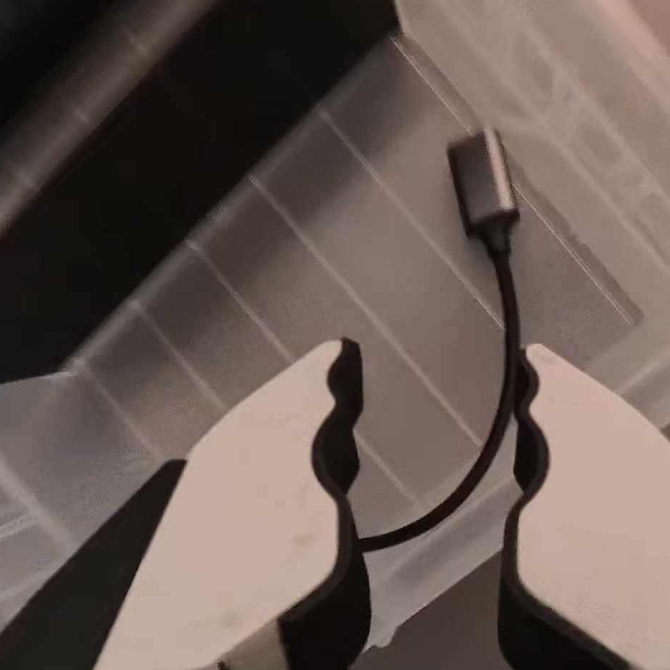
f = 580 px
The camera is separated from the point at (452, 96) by 204 millimetres.
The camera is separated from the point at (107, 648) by 68 millimetres.
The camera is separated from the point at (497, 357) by 202 millimetres.
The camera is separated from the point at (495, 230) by 184 millimetres.
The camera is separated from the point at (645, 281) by 183 millimetres.
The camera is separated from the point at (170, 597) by 73 millimetres.
